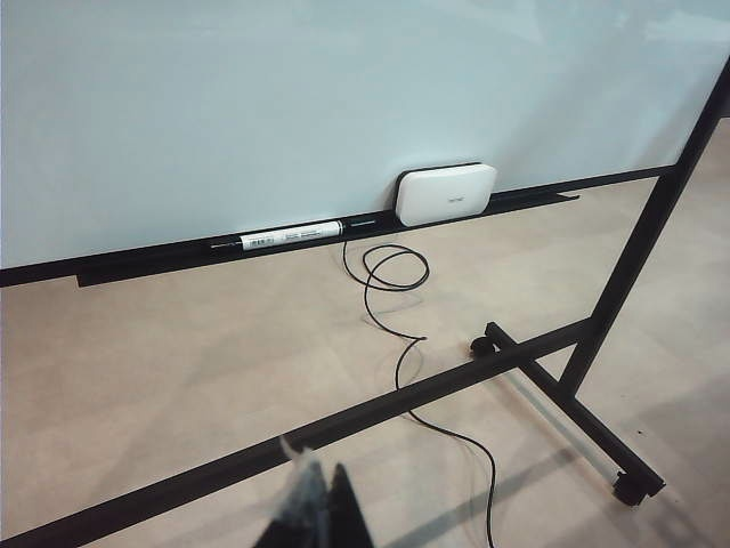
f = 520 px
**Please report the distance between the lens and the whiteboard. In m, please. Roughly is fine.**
0.40

